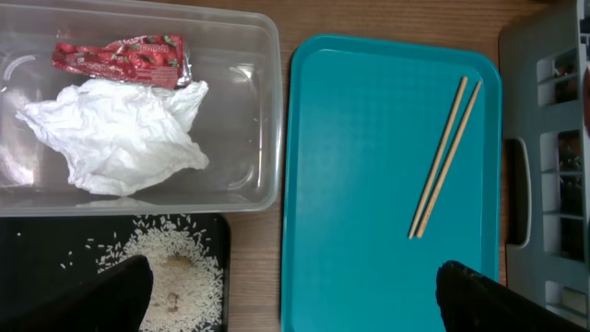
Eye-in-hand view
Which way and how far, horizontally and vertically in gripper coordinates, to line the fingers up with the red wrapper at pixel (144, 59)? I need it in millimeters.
163 millimeters to the left / 35 millimeters up.
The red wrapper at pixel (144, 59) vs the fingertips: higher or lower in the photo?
Higher.
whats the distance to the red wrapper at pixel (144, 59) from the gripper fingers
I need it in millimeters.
315 millimeters.
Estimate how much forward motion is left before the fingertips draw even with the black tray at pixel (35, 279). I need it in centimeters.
17.2 centimeters.
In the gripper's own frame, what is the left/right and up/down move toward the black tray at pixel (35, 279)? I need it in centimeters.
29.2 centimeters to the left / 18.8 centimeters down.
